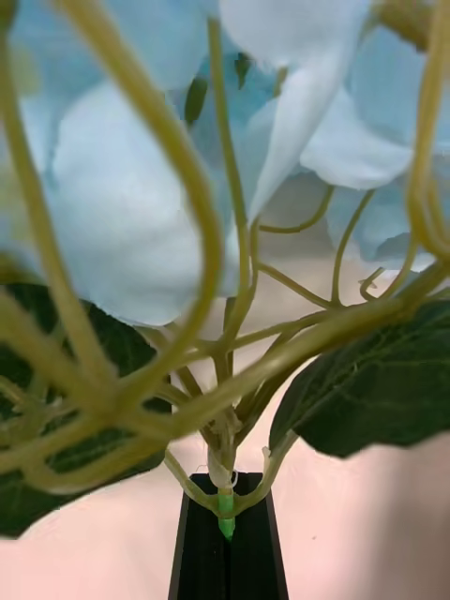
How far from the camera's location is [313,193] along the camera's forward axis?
10.8 centimetres

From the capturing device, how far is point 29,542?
0.126 m

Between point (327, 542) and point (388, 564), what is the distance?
2.7cm

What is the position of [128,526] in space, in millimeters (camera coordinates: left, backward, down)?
(32, -128, 79)

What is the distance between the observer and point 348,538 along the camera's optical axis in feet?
0.443

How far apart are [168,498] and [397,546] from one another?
89 millimetres

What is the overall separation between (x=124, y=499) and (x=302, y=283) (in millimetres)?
94

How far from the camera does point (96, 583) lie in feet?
0.432

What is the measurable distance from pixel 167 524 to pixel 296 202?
0.383 feet

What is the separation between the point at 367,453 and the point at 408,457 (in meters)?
0.015

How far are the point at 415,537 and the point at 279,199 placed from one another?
0.441 ft

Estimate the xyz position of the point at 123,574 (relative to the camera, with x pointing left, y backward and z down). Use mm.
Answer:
(35, -132, 99)

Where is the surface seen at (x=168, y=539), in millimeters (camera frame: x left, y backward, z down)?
(18, -130, 85)

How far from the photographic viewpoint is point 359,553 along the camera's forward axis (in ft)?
0.449

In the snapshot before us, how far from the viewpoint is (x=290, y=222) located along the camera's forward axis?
0.361ft

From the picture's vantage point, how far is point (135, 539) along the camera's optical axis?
0.423 ft

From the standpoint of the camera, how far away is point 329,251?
112 mm

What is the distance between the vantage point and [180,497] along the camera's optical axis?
0.126 metres
